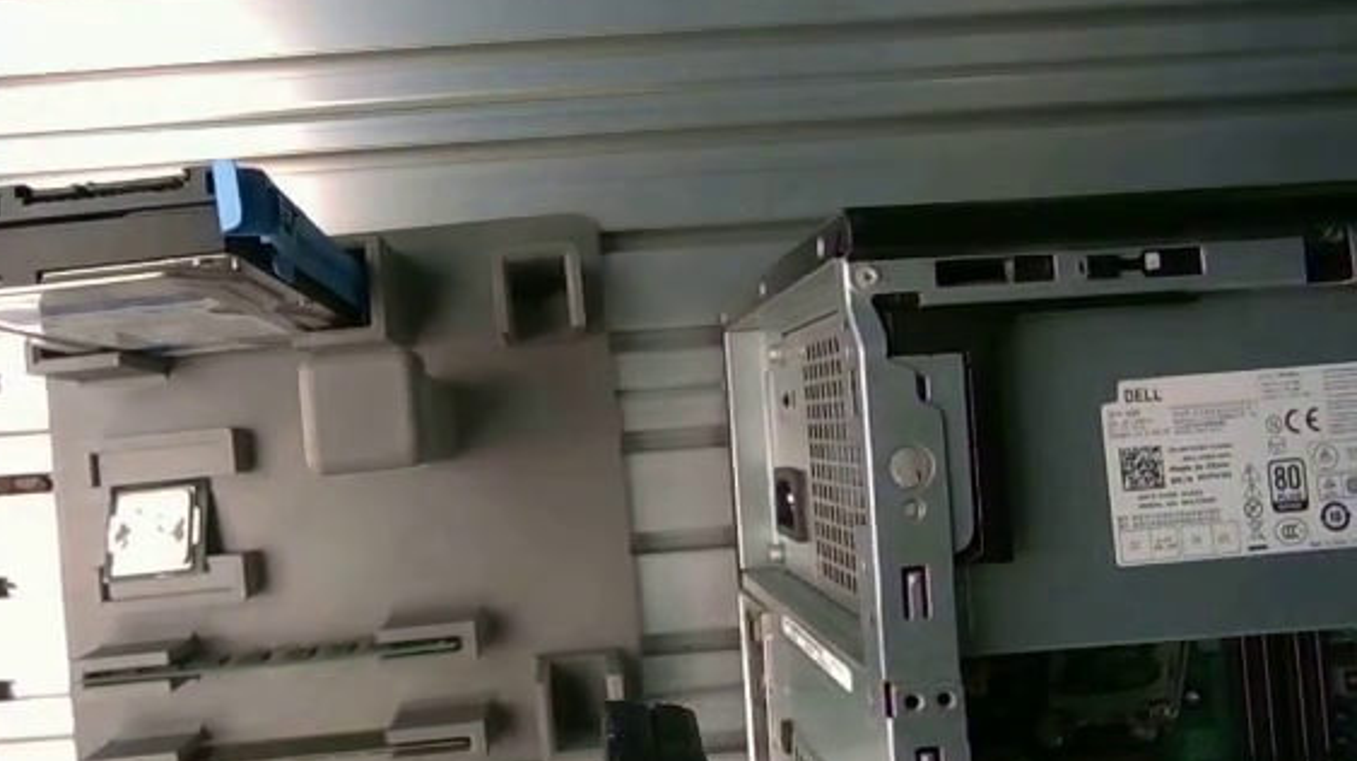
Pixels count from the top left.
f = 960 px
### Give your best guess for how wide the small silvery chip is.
35 mm

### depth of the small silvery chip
357 mm

